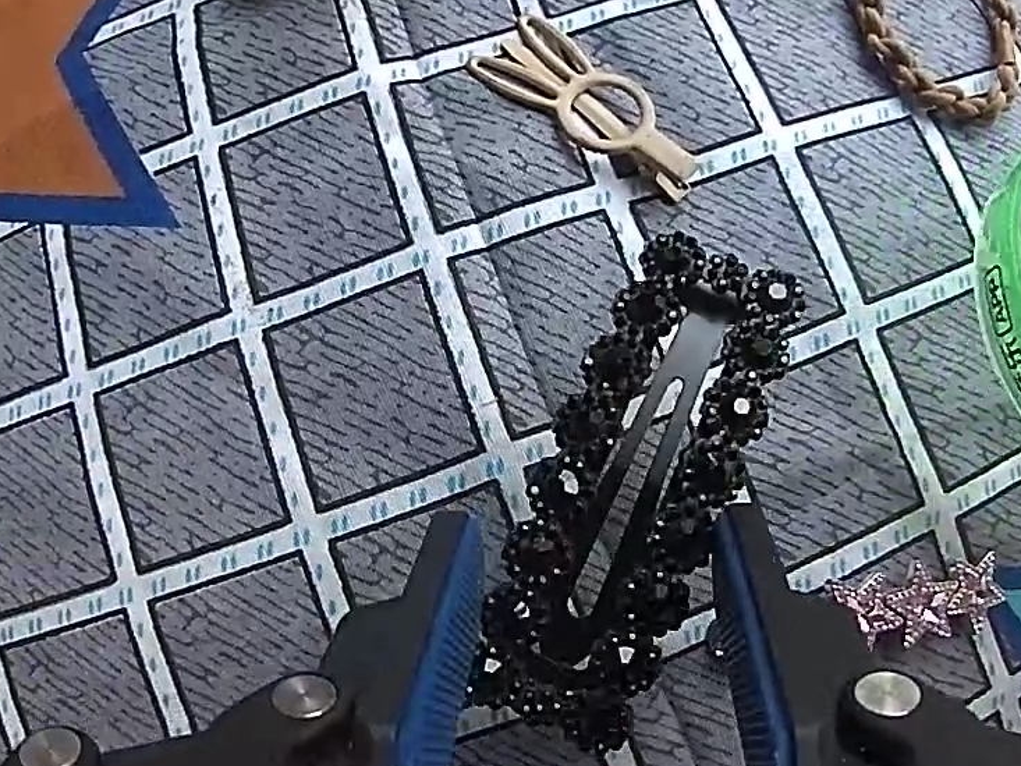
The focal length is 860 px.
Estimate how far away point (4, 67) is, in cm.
17.2
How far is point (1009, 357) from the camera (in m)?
0.14
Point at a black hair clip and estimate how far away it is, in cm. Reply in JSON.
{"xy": [570, 659], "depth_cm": 11.9}
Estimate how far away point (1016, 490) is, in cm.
16.8
